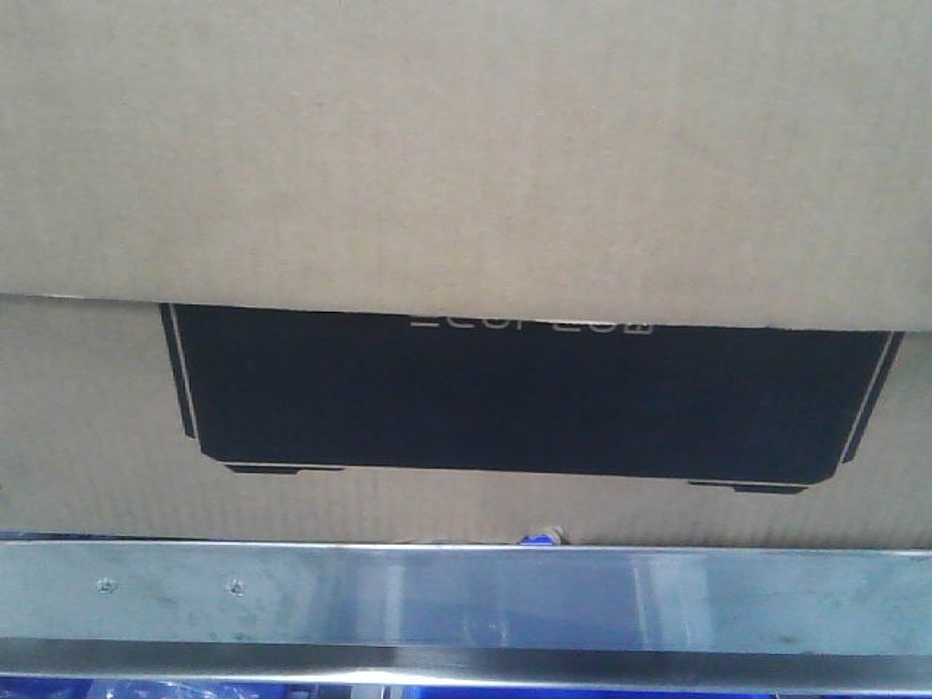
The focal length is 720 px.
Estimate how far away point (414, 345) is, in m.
0.252
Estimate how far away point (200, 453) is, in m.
0.277
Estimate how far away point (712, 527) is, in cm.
29.4
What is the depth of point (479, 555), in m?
0.299
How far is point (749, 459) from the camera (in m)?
0.277
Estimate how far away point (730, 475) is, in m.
0.280
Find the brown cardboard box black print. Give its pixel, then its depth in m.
(227, 312), 0.245 m
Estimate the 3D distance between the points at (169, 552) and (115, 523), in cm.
2.5
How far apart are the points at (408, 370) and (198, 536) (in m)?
0.124
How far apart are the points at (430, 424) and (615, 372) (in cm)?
7.1
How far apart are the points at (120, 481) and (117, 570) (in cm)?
5.4
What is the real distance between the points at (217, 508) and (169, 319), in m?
0.088
